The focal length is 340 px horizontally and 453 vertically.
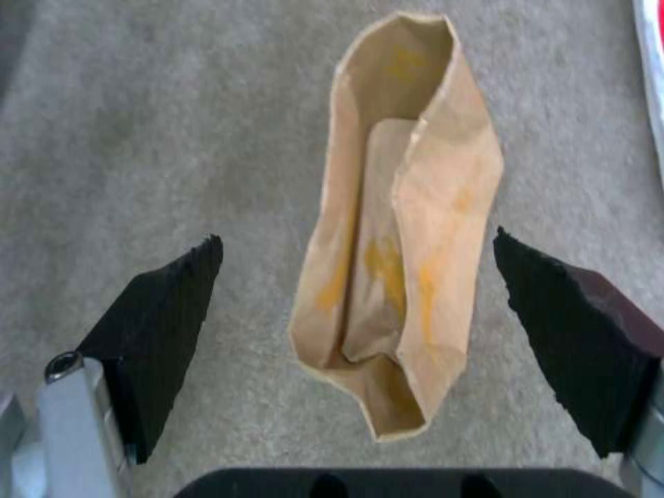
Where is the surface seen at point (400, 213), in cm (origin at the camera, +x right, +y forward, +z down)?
(4.1, 20.3, -1.7)

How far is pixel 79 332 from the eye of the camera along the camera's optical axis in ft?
1.065

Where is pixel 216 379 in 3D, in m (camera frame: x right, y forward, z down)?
(-0.098, 0.282, 0.082)

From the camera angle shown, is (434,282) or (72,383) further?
(434,282)

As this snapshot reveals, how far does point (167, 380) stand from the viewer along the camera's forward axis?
8.3 centimetres

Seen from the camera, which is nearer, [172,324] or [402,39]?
[172,324]

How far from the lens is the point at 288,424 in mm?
263

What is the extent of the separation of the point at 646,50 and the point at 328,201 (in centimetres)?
20.8

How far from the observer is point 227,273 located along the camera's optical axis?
11.14 inches

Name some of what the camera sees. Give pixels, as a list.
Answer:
- paper bag (402, 229)

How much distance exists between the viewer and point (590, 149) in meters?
0.218

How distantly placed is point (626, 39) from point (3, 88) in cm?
57.5

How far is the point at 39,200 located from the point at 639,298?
0.520 meters

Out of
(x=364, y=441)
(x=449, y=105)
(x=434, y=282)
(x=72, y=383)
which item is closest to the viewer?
(x=72, y=383)

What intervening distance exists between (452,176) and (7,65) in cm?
47.8

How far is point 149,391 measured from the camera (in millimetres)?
75

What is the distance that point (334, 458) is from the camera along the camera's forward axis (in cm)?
25.2

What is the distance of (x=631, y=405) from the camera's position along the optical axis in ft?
0.239
